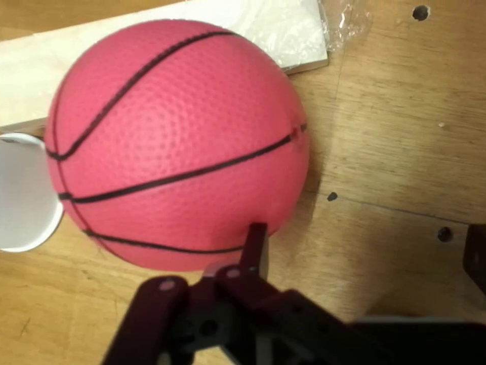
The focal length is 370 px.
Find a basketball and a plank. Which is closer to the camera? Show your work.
Basketball: pixel (178, 142), depth: about 13.0 cm
Plank: pixel (30, 61), depth: about 23.3 cm
Depths: 13.0 < 23.3
Answer: basketball
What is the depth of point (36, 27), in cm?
27.5
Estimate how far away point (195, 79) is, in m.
0.132
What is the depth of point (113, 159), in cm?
12.9
